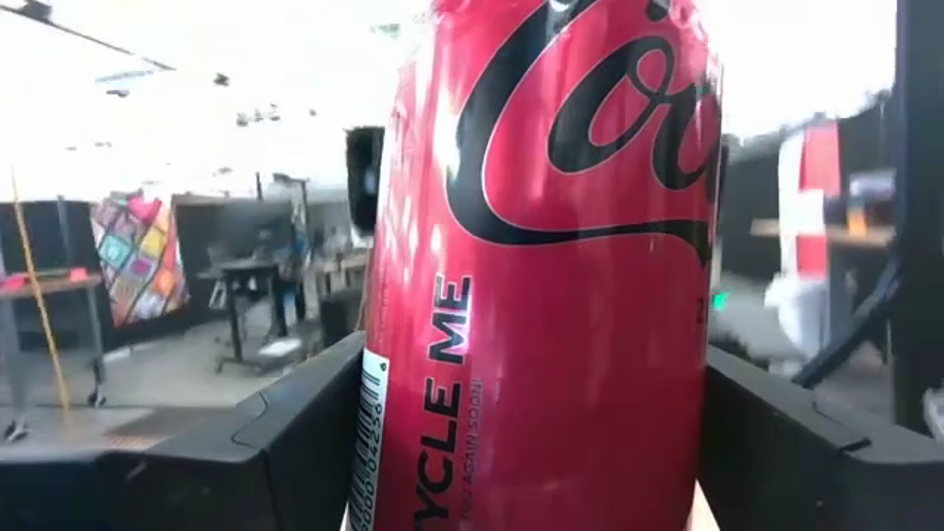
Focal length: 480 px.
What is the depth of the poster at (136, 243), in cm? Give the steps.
Actual size ≈ 101.8 cm
Endpoints: (126, 193), (152, 319)
Apparent size = √((152 - 126)² + (319 - 193)²) = 129 px
Depth = focal length · actual size / apparent size = 480 · 101.8 / 129 = 378.8 cm
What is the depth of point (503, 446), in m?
0.07
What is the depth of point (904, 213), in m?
0.54
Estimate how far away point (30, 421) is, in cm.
312.2
